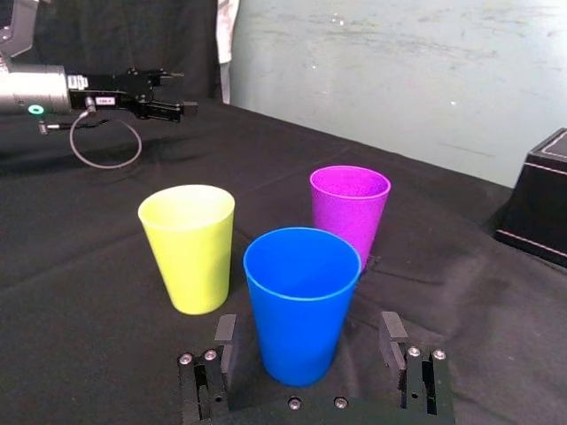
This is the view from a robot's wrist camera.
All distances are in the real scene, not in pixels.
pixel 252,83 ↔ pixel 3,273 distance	1010 millimeters
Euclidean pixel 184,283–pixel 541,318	267 millimeters
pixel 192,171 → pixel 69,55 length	512 millimeters
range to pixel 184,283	237 millimeters
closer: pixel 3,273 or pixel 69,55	pixel 3,273
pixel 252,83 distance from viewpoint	1165 millimeters
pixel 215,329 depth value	248 millimeters
